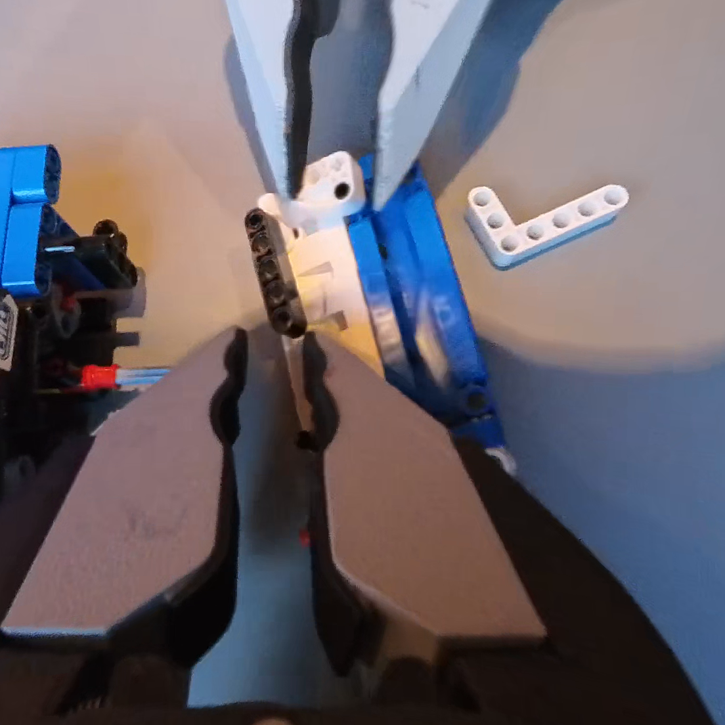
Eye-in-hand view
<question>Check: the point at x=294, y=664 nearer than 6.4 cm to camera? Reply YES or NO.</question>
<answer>NO</answer>
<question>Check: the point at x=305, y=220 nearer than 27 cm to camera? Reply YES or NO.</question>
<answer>YES</answer>
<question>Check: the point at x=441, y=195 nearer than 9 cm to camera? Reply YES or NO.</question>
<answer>NO</answer>
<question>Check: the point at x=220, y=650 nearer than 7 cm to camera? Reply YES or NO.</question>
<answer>NO</answer>
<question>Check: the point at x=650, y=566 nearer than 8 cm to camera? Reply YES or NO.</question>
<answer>NO</answer>
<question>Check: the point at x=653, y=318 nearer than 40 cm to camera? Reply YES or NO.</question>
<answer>YES</answer>
